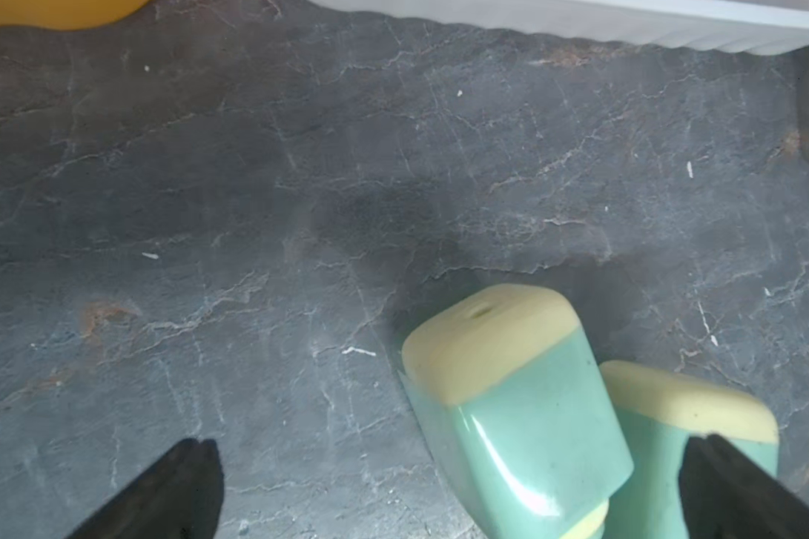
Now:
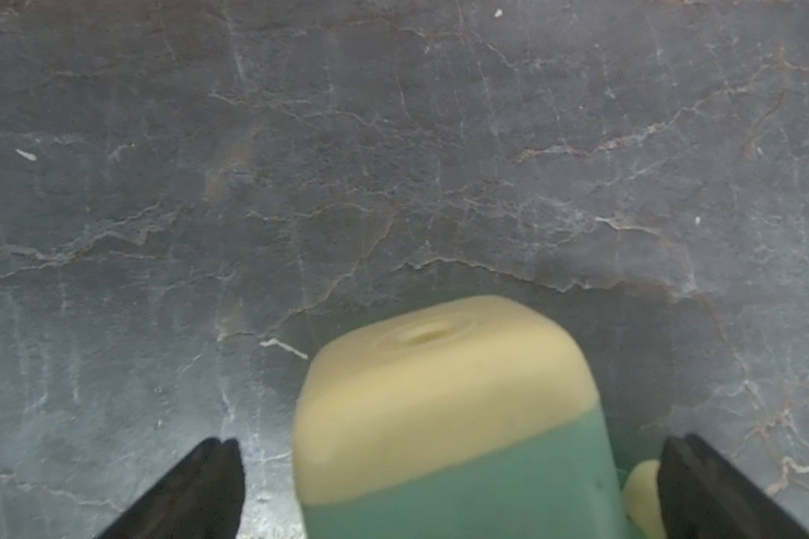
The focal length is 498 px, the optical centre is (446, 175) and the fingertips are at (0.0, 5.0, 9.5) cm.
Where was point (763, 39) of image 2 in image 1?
[627, 81]
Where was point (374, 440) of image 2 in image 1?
[479, 369]
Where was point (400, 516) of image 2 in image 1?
[499, 403]
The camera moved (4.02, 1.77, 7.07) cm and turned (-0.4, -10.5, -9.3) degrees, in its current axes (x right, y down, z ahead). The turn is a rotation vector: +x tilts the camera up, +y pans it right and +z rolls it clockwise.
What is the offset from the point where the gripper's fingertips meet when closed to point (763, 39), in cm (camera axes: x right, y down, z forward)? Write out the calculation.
Same point in image 1: (627, 81)
Lens distortion: small
Without the rotation = (627, 81) rotated by (0.4, 10.5, 9.3) degrees = (754, 110)
Disparity in y = 110 − 39 = 71 px
Pixels from centre = 110 − 175 = -65 px
Depth = (focal length × move down − pixels from centre × move ahead) ÷ disparity = (498 × 1.77 − (-65) × 7.07) ÷ 71 = (881.46 − (-459.55)) ÷ 71 = 1341.01 ÷ 71 = 18.9 cm
Right of the camera ≈ 12.1 cm
Down from the camera ≈ -4.8 cm
From the fingertips = (right, down, depth) − fingertips = (12.1, -4.8, 18.9) − (0.0, 5.0, 9.5) = (12.1, -9.8, 9.4) cm
Would the fingertips close on that exact spot? no
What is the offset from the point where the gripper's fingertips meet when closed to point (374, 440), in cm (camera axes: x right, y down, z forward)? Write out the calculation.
Same point in image 1: (479, 369)
Lens distortion: small
Without the rotation = (479, 369) rotated by (0.4, 10.5, 9.3) degrees = (539, 380)
Disparity in x = 539 − 374 = 165 px
Pixels from centre = 539 − 446 = 93 px
Depth = (focal length × move right − pixels from centre × move ahead) ÷ disparity = (498 × 4.02 − 93 × 7.07) ÷ 165 = (2001.96 − 657.51) ÷ 165 = 1344.45 ÷ 165 = 8.1 cm
Right of the camera ≈ -1.2 cm
Down from the camera ≈ 4.1 cm
From the fingertips = (right, down, depth) − fingertips = (-1.2, 4.1, 8.1) − (0.0, 5.0, 9.5) = (-1.2, -0.9, -1.4) cm
Would the fingertips close on that exact spot? maybe
